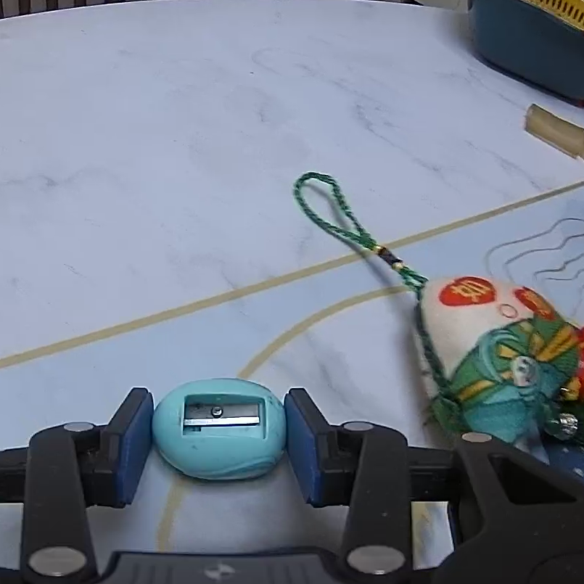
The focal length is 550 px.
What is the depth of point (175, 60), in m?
0.34
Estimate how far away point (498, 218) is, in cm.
26.9
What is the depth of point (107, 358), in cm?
18.8
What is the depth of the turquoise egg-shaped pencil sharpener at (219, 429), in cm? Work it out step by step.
True span ≈ 2.8 cm
Opposite edges: (219, 379), (219, 481)
Span in the image = 481 - 379 = 102 px
Depth = focal length × true span / span in the image = 550 × 2.8 / 102 = 15.1 cm
